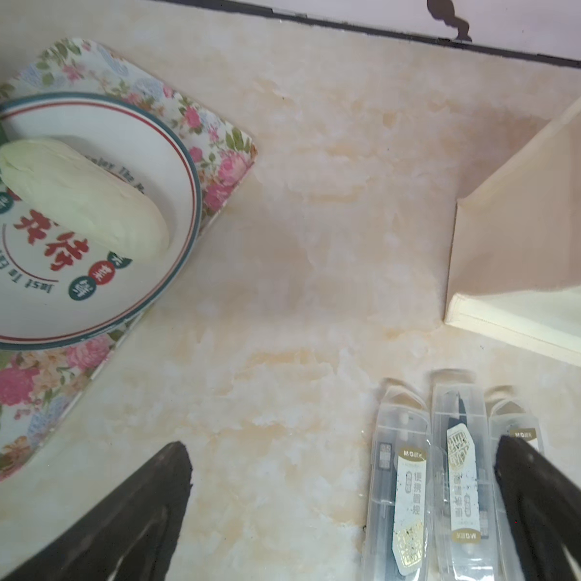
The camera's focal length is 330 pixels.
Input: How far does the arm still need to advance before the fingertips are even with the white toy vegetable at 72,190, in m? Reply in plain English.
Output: Along the gripper's pointing direction, the white toy vegetable at 72,190 lies ahead of the fingertips by 0.157 m.
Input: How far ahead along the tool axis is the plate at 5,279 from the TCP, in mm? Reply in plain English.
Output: In the gripper's forward direction, the gap from the tips to the plate at 5,279 measures 148 mm.
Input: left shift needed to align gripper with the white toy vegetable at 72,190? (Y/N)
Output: Y
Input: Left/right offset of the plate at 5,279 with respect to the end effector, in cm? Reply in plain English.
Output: The sideways correction needed to align the end effector with the plate at 5,279 is 24.3 cm to the left.
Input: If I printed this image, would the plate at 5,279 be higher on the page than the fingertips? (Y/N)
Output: Y.
